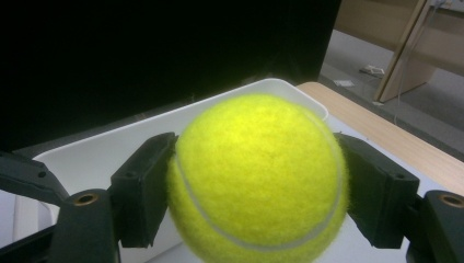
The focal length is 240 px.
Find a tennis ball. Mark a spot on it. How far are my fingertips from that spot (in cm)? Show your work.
Where the fingertips would meet: at (250, 149), depth ~ 11.2 cm
Tennis ball: at (258, 189), depth ~ 7.3 cm
Ahead = object depth - fingertip depth = 7.3 - 11.2 = -3.9 cm
Right of the fingertips ~ 0.0 cm
Down from the fingertips ~ 0.9 cm
Total distance = sqrt(ahead**2 + right**2 + down**2) = sqrt((-3.9)**2 + 0.0**2 + 0.9**2) = 4.0 cm
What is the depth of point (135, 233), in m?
0.065
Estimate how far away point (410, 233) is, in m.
0.068
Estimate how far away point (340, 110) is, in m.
0.452
